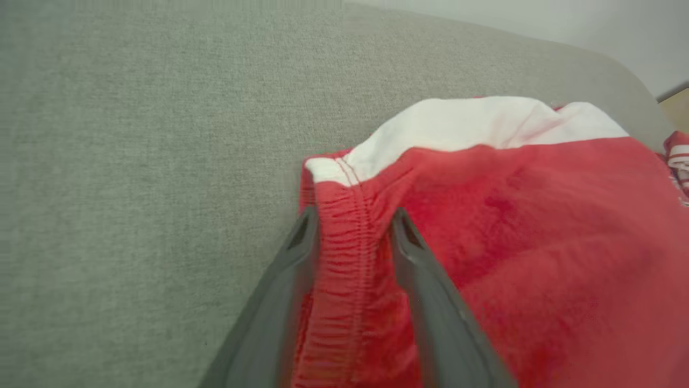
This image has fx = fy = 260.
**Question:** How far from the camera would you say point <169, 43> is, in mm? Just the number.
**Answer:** 137

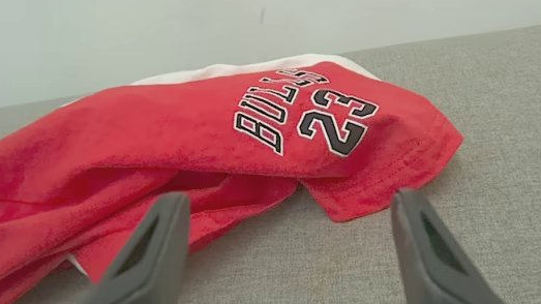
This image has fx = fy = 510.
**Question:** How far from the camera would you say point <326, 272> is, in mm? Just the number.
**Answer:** 227

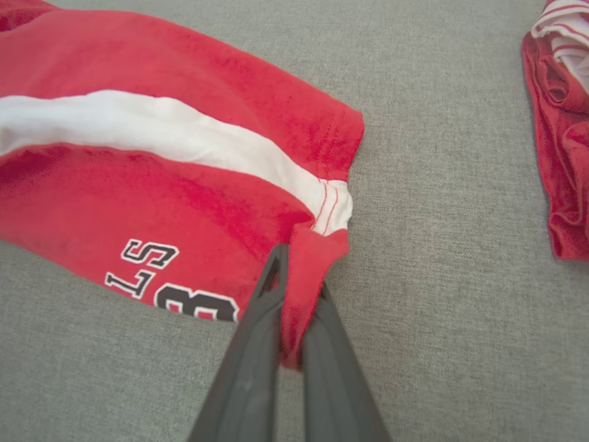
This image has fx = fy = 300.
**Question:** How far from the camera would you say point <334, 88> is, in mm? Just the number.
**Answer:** 200

